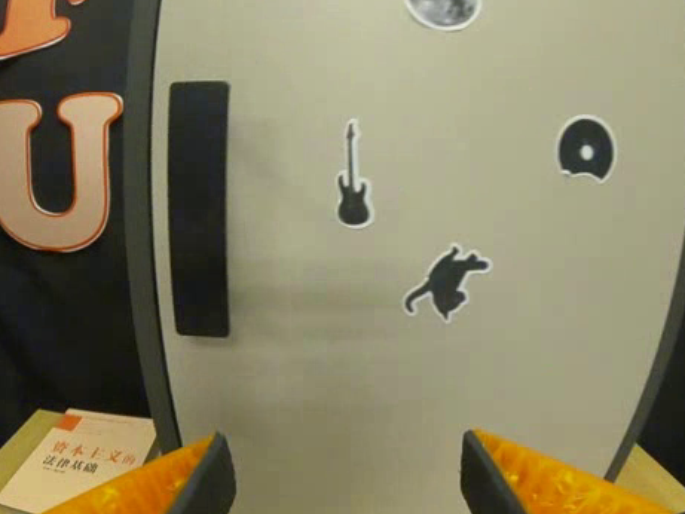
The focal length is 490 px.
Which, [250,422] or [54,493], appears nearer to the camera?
[250,422]

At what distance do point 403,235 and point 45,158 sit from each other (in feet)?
2.217

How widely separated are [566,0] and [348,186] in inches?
7.88

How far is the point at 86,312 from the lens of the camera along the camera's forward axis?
2.447 feet

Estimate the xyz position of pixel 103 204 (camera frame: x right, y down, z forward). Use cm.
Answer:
(-37.7, -9.3, 69.9)

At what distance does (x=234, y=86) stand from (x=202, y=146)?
43 millimetres

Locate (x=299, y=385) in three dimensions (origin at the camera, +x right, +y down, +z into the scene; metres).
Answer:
(-0.028, 0.097, 0.308)

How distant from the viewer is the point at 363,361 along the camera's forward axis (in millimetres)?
304

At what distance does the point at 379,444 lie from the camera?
1.059 feet

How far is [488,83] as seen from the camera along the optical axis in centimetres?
26.0

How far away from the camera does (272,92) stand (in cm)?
25.9

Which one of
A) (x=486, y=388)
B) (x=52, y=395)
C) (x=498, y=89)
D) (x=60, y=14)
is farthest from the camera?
(x=52, y=395)

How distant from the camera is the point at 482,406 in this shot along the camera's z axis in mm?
316

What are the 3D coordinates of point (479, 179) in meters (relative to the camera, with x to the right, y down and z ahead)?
(0.080, -0.052, 0.275)

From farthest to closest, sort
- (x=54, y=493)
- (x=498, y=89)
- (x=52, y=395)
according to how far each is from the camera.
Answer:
(x=52, y=395) > (x=54, y=493) > (x=498, y=89)

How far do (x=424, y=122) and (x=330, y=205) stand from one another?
77 mm

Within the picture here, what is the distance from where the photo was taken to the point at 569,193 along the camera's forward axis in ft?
0.914

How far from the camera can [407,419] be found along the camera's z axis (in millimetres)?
317

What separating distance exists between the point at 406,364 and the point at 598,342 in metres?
0.140

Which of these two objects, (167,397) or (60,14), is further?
(60,14)

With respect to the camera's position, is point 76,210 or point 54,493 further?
point 76,210

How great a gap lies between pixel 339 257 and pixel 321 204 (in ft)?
0.123

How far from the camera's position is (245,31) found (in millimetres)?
249
